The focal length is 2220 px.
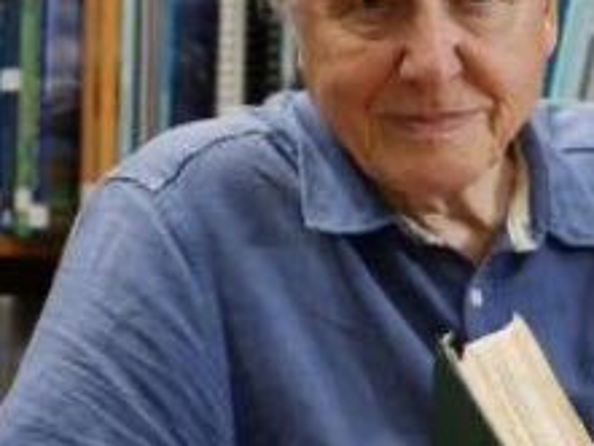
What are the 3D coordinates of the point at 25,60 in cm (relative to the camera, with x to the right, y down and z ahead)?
(-29, -18, 244)

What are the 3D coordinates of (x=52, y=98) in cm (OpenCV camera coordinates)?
(-26, -13, 240)

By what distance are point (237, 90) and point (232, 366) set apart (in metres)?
0.91

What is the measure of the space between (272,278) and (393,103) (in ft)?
0.46

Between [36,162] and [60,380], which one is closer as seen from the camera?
[60,380]

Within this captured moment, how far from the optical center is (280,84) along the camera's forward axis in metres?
2.28

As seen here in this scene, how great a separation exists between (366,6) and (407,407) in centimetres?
26

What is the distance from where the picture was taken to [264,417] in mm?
1412

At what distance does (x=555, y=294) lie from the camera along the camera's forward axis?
1.48m

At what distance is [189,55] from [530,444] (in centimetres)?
128

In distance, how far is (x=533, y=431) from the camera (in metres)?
1.10

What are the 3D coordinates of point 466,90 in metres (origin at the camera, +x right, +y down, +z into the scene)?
(0.11, -0.09, 1.45)

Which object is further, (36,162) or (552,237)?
(36,162)

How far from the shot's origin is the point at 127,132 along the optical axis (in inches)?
92.2

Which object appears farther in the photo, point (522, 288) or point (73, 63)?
point (73, 63)

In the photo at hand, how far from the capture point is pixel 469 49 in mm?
1443

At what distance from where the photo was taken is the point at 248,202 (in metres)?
1.46

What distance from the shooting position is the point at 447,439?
1.10 m

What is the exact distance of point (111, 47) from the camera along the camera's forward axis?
236 centimetres

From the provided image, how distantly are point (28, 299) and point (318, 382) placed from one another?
1.32 meters

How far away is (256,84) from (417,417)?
93 cm
